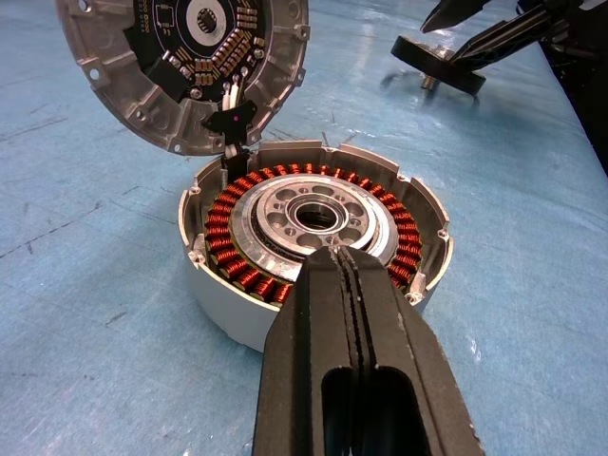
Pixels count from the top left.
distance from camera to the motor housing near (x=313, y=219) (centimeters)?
14.4 centimeters.
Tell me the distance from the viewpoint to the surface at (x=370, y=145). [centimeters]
24.3 centimeters.
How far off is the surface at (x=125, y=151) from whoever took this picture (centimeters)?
20.7 centimeters.
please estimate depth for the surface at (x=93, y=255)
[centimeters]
14.8 centimeters.
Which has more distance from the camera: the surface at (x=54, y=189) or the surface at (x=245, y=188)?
The surface at (x=54, y=189).
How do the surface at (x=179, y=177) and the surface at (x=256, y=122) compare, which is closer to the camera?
The surface at (x=256, y=122).
